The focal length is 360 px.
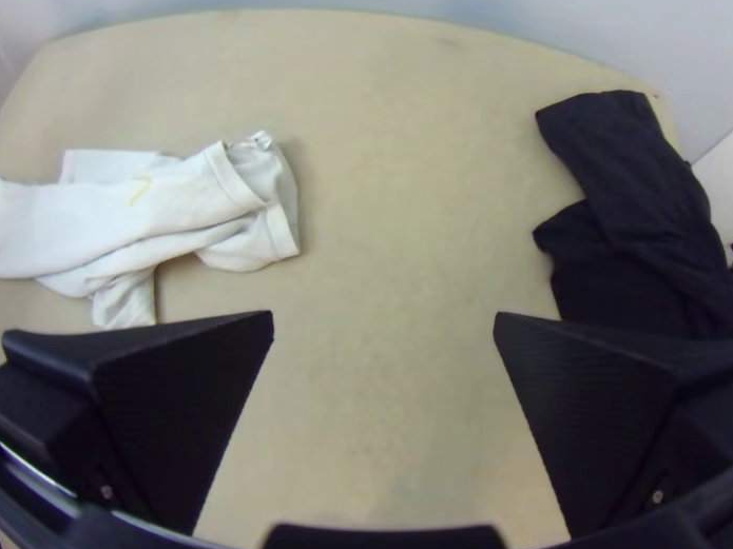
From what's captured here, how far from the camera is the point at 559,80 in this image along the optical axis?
324mm

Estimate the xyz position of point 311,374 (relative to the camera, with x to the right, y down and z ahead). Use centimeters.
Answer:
(-4.2, 7.7, 26.8)

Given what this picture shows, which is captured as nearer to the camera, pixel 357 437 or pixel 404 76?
pixel 357 437

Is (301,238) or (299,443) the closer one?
(299,443)

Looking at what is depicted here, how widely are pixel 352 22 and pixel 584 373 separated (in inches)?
17.34

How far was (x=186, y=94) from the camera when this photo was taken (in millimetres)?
345

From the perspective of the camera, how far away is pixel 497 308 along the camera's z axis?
10.74 inches

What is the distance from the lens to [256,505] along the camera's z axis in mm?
243

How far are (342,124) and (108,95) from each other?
0.35 meters

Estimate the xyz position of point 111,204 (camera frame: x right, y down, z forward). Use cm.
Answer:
(-22.7, -5.3, 25.9)

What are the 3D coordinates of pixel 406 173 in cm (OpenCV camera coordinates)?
(3.5, -8.7, 30.4)

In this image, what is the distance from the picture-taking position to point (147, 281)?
0.29 m

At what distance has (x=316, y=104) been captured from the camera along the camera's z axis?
0.33 metres

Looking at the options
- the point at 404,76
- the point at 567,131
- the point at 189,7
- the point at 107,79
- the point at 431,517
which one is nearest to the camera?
the point at 431,517

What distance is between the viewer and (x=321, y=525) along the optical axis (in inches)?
9.37

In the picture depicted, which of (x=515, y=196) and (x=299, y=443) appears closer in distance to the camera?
(x=299, y=443)

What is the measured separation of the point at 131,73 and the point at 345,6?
321mm

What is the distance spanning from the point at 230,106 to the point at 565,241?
1.157 ft

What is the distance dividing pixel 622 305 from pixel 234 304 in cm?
32.2

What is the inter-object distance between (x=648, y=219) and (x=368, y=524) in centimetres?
34.7

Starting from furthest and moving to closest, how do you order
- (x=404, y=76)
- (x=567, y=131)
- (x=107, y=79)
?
(x=107, y=79), (x=404, y=76), (x=567, y=131)

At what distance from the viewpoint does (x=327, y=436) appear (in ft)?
0.84

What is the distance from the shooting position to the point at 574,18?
0.33 m
